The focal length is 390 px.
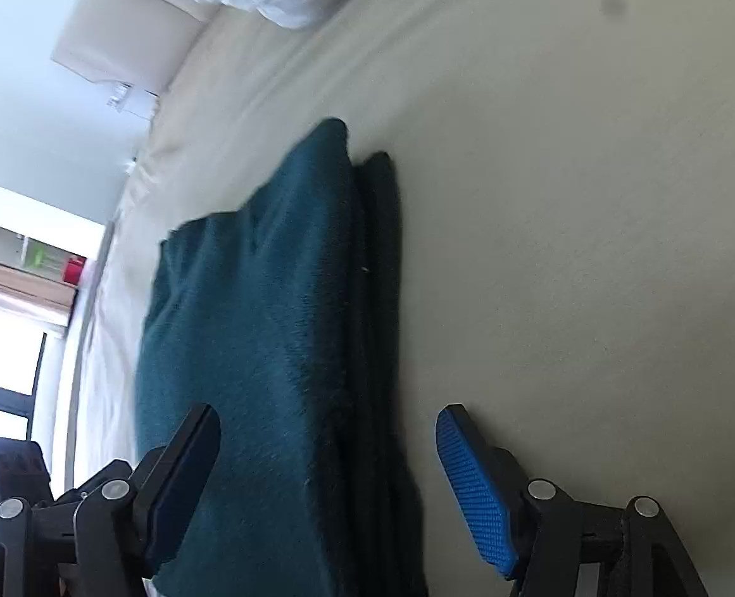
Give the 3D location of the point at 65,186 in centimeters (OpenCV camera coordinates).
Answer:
(-155.4, -61.9, 154.3)

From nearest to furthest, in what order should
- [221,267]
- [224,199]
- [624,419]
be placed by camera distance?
[624,419]
[221,267]
[224,199]

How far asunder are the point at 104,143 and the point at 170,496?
2.30m

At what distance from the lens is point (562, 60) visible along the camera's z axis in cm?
12.1

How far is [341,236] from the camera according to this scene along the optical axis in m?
0.16

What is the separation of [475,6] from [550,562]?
0.23 meters

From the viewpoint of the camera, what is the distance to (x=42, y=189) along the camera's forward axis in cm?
144.5

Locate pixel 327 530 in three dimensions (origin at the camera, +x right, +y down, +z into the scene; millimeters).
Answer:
(-11, 76, 112)

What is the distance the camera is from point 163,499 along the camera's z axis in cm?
6.5

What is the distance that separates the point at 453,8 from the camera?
0.17 metres

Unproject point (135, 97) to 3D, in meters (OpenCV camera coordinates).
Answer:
(-1.143, -1.050, 1.548)

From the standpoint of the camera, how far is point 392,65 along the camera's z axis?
0.20m

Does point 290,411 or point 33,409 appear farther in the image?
point 33,409

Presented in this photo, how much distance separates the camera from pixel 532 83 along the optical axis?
0.13 metres

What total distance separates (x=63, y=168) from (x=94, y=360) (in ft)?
5.40

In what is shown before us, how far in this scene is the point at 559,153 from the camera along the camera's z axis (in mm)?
115

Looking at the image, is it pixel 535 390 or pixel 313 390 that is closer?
pixel 535 390

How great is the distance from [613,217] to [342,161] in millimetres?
124

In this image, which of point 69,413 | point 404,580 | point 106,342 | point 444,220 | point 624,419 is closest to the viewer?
point 624,419

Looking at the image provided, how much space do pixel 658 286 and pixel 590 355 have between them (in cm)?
2.7

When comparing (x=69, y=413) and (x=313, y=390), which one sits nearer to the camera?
(x=313, y=390)

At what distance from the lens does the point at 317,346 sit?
5.56 inches

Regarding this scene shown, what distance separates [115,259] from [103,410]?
1.375 ft
